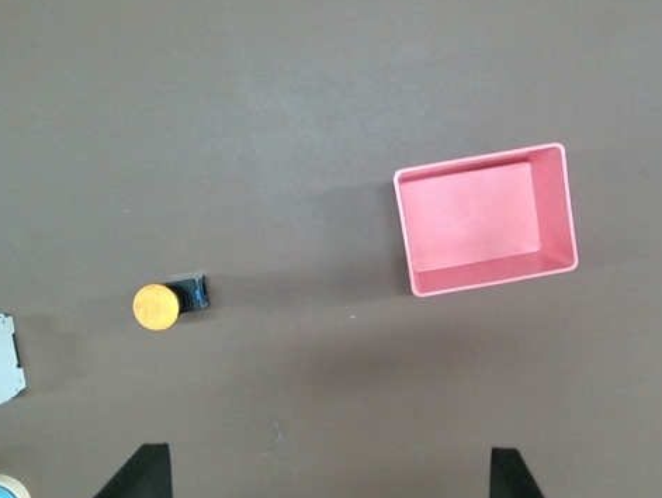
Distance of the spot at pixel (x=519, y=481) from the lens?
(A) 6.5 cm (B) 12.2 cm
B
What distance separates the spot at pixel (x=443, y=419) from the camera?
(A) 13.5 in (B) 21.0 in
B
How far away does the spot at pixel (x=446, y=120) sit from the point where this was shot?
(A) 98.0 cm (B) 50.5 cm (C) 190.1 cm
B
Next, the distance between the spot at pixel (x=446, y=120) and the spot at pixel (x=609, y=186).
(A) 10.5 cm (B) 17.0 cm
B
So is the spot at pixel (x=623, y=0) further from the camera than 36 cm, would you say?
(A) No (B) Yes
B
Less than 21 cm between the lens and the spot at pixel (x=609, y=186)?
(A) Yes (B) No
B
